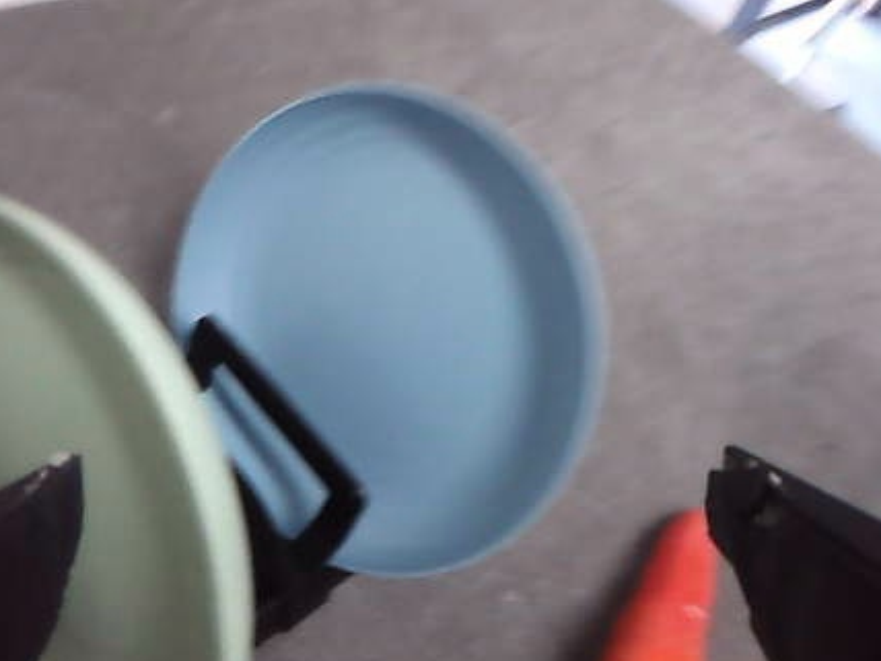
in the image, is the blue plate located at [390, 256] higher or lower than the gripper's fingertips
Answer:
Higher
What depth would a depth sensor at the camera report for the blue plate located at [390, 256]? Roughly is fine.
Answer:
40 centimeters
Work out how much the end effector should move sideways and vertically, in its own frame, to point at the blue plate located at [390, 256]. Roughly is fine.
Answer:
1 centimeter left, 5 centimeters down
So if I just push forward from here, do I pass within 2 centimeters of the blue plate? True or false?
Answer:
False
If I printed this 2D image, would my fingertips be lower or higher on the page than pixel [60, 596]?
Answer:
Higher
